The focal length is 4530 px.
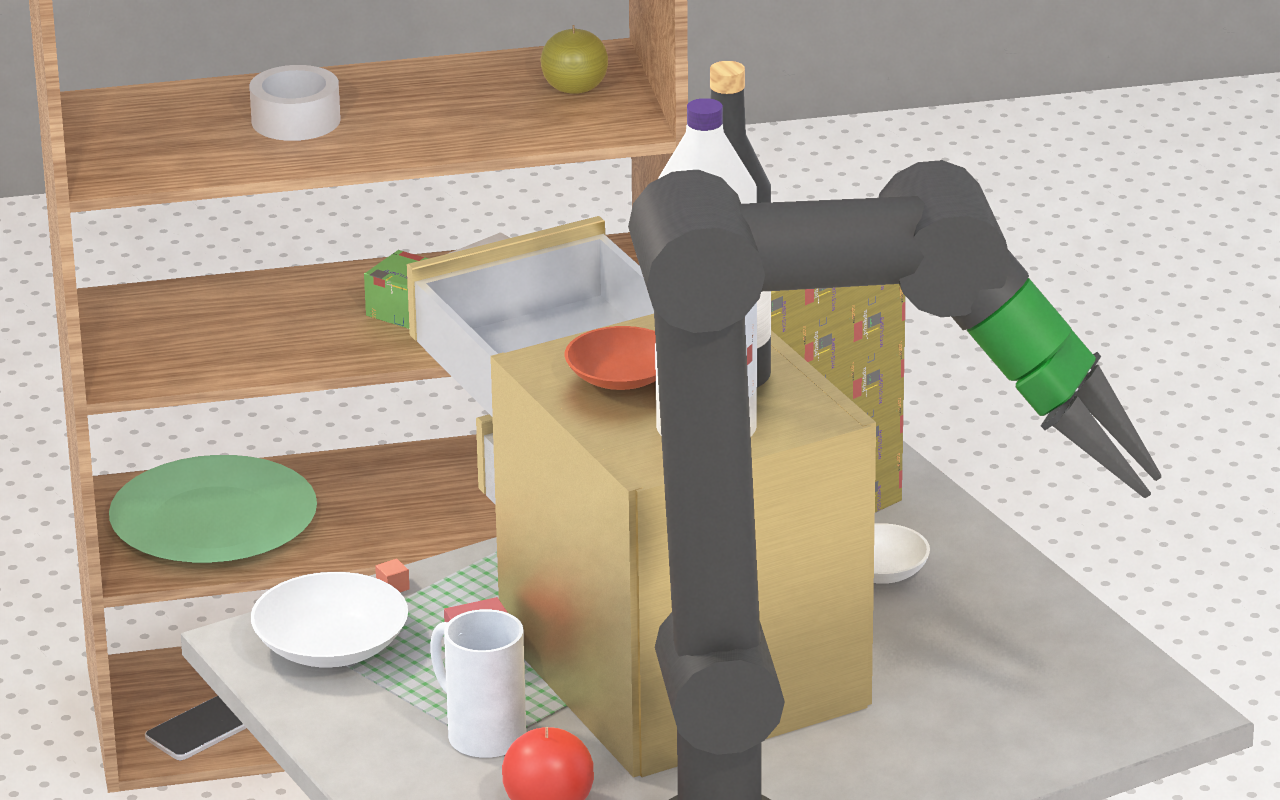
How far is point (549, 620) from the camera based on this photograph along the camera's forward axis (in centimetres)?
411.1

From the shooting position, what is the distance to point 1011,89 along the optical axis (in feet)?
23.784

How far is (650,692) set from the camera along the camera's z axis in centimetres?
398.2

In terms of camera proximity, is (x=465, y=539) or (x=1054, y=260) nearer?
(x=465, y=539)

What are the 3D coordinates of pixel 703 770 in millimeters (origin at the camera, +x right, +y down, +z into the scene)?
(54, 314, 3834)

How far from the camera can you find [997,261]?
146.46 inches

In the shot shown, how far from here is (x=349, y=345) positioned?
5448 mm

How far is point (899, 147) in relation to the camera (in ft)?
23.334

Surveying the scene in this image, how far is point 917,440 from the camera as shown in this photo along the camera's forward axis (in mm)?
6325

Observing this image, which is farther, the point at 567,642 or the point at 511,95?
the point at 511,95

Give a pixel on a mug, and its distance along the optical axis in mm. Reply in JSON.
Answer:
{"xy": [482, 680], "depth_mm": 4011}

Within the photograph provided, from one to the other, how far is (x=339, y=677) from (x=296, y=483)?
1506mm

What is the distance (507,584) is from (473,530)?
1.410 m

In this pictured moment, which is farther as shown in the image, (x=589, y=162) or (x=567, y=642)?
(x=589, y=162)

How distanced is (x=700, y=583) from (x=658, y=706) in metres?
0.284

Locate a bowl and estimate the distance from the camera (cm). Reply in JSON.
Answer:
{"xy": [614, 357], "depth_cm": 406.9}

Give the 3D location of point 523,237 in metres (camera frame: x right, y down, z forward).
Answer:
(-0.111, -0.155, 4.314)

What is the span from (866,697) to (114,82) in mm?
3104

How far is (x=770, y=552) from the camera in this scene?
156.52 inches
